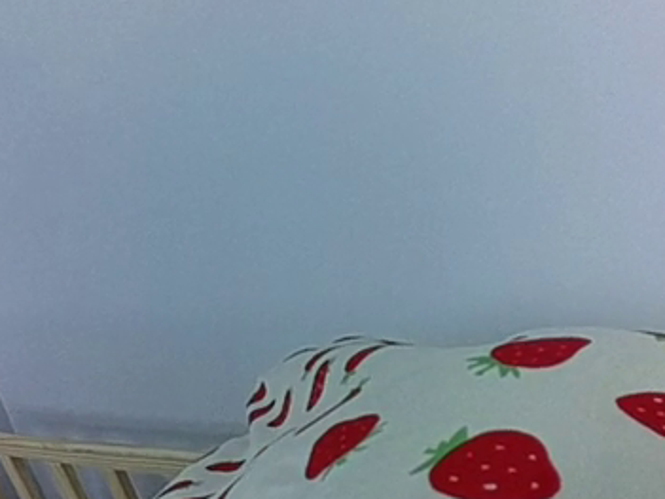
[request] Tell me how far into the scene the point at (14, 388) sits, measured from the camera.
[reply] Around 960 mm.
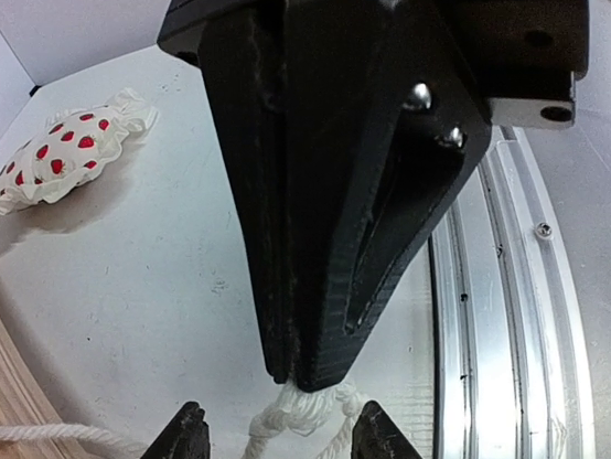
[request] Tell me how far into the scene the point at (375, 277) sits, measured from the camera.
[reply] Around 87 mm.
